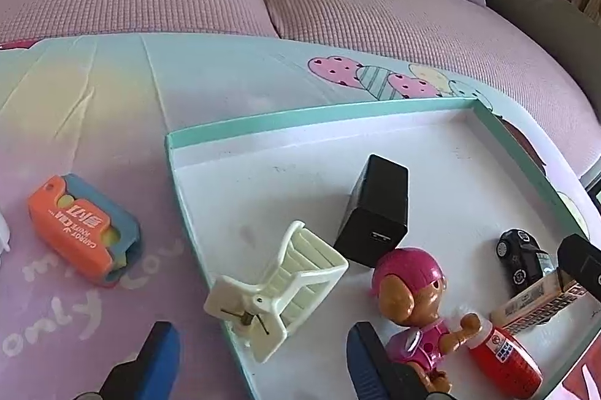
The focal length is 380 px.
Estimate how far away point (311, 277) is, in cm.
14.5
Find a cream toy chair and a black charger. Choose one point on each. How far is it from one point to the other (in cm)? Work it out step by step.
Cream toy chair: at (281, 290), depth ≈ 14.3 cm
Black charger: at (375, 211), depth ≈ 18.4 cm
Gap across the image ≈ 6.0 cm
Depth gap = 18.4 - 14.3 = 4.1 cm
Distance = √(gap across the image² + depth gap²) = √(6.0² + 4.1²) = 7.3 cm
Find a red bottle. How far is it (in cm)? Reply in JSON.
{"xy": [506, 364], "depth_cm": 17.1}
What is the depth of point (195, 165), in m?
0.235
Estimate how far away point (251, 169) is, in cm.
24.1
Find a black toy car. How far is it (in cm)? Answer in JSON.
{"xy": [519, 253], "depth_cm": 21.6}
